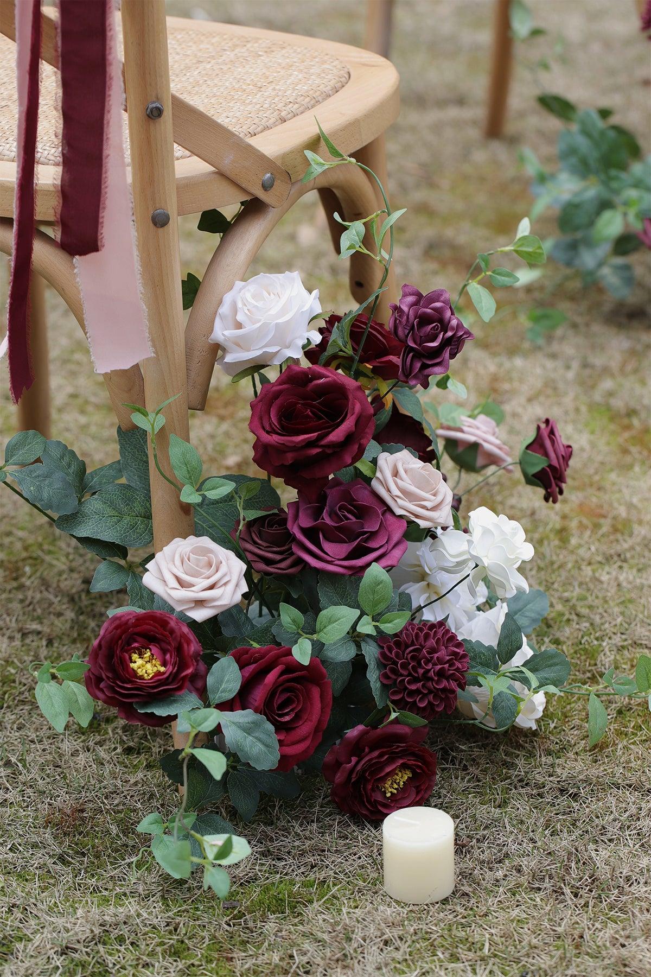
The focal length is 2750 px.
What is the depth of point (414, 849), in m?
1.956
